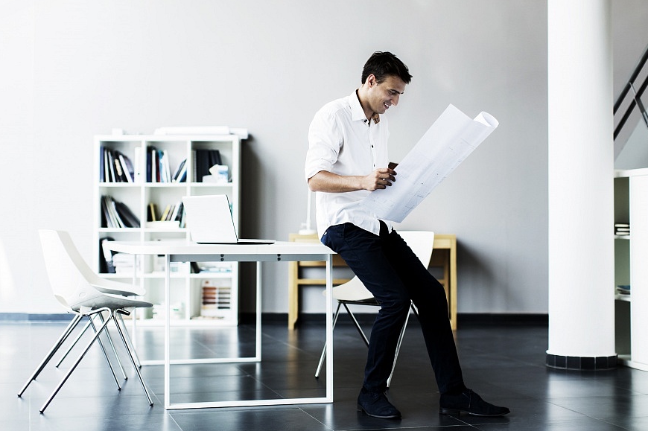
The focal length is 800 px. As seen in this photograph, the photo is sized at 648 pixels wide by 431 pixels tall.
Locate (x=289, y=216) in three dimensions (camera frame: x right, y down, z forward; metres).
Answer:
(-0.33, 0.01, 7.60)

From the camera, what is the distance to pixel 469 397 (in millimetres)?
3586

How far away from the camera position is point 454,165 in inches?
133

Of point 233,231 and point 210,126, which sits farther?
point 210,126

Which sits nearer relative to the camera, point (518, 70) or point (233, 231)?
point (233, 231)

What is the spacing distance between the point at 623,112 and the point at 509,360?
2929mm

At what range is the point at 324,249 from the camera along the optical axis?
3.70 meters

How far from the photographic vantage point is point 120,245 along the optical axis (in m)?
4.15

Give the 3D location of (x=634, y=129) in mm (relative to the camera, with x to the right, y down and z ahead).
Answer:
(2468, -681, 6289)

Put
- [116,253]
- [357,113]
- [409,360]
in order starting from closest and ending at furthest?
[357,113] < [409,360] < [116,253]

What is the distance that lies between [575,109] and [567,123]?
95 mm

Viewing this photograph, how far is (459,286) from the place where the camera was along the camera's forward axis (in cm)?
765

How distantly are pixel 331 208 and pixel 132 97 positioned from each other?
4505mm

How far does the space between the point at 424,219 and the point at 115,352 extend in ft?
13.7

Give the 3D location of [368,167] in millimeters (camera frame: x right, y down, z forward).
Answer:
(205, -220, 3679)

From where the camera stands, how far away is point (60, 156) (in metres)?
7.57

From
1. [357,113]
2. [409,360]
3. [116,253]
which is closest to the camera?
[357,113]

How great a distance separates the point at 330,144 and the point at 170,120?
431cm

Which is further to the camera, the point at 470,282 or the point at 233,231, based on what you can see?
the point at 470,282

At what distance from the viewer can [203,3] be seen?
7612mm

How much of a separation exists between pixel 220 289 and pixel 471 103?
2.99 meters

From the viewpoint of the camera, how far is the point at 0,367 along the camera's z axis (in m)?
4.96

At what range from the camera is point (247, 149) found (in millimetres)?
7580
